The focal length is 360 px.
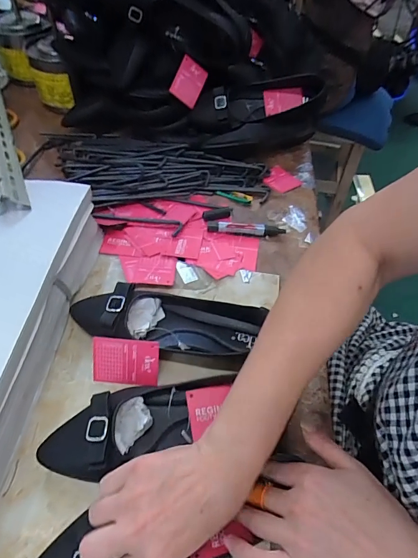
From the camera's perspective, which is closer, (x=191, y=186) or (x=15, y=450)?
(x=15, y=450)

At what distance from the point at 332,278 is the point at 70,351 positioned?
310 mm

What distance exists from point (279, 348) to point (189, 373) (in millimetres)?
165

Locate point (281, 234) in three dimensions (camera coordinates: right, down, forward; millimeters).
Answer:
(115, -70, 567)

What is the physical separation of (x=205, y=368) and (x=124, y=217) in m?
0.282

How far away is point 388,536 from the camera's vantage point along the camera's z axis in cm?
24.2

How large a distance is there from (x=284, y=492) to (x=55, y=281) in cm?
32.5

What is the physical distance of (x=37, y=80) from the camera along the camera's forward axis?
2.375 ft

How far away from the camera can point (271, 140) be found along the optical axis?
681mm

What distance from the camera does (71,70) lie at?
0.690 m

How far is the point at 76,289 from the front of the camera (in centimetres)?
46.7

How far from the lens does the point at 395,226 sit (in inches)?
11.13

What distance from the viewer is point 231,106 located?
664 millimetres

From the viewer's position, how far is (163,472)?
0.903 feet

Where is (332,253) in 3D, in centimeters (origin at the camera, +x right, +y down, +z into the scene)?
(11.0, -2.3, 31.7)

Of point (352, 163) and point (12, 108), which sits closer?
point (12, 108)

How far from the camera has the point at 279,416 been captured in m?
0.289

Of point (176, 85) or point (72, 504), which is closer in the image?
point (72, 504)

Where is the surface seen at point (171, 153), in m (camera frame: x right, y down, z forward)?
(-0.066, -0.224, 0.640)

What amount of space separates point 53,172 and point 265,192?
378mm

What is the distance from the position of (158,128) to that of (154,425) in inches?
21.51

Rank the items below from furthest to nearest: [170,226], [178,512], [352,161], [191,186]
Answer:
[352,161], [191,186], [170,226], [178,512]

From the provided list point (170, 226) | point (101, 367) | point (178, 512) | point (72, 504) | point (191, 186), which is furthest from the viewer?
point (191, 186)
